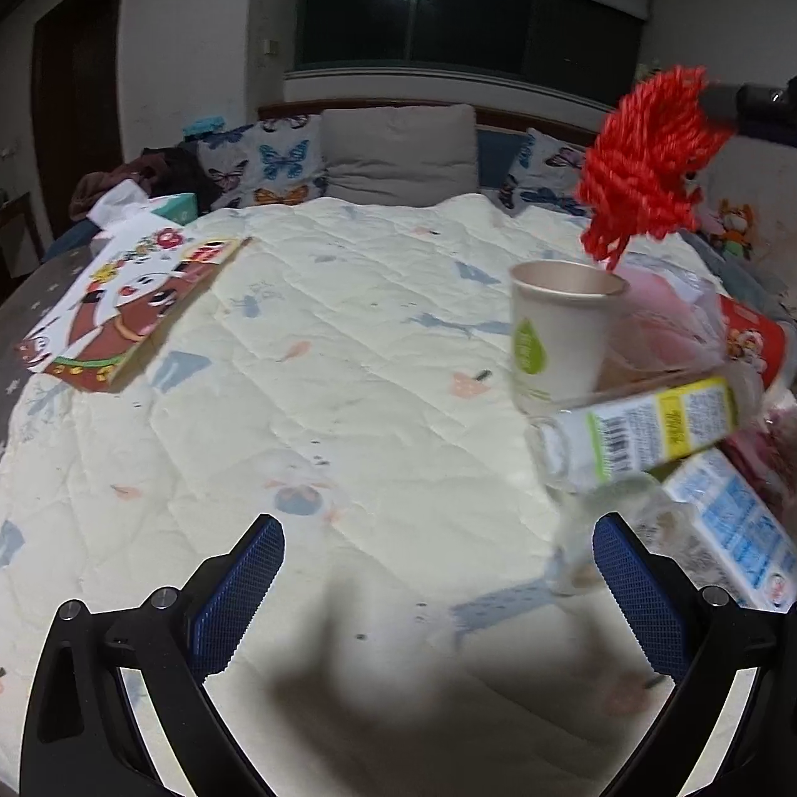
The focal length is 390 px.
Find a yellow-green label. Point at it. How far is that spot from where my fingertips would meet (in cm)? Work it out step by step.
Where the fingertips would meet: pixel (434, 509), depth ≈ 13.1 cm
Yellow-green label: pixel (528, 349), depth ≈ 20.2 cm
Ahead = object depth - fingertip depth = 20.2 - 13.1 = 7.1 cm
Right of the fingertips ≈ 5.0 cm
Down from the fingertips ≈ -6.7 cm
Distance = sqrt(ahead^2 + right^2 + down^2) = sqrt(7.1^2 + 5.0^2 + (-6.7)^2) = 11.0 cm
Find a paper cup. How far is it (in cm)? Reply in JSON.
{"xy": [566, 304], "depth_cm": 17.5}
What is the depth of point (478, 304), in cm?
31.9
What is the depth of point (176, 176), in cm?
109.6
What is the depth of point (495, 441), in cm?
22.1
